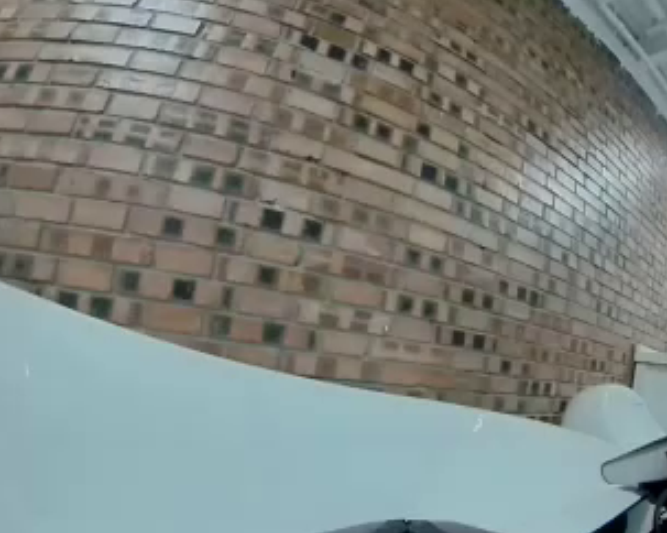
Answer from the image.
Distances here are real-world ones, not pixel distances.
I'm wondering how far the point at (199, 205) is from the point at (113, 197).
Answer:
7.1 in
What is the distance between the camera and the point at (355, 67)?
Answer:
33.8 in
Depth reading at the point at (271, 197)?
Answer:
29.6 in
The point at (113, 197) — depth?
Answer:
25.9 in
How far apart are the point at (271, 197) and the point at (474, 71) in real space, point to point?
Answer:
31.3 in
